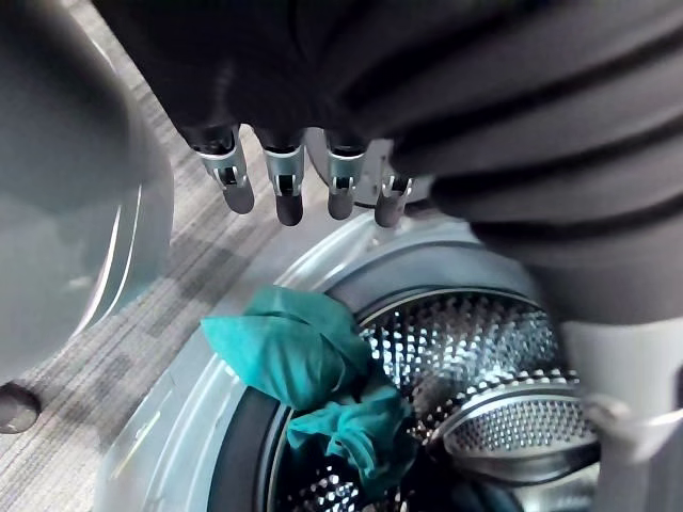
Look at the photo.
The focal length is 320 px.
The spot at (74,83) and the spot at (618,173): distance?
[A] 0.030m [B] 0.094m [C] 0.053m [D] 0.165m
D
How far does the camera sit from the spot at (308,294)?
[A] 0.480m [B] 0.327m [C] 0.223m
B
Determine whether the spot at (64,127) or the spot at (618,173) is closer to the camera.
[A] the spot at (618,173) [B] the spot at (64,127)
A
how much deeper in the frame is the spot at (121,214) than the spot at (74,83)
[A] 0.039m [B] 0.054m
A
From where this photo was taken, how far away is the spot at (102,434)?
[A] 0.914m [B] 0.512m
B
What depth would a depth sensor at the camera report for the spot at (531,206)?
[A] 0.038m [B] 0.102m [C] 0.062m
C
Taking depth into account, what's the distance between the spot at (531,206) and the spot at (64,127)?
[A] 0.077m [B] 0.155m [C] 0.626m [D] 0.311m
B
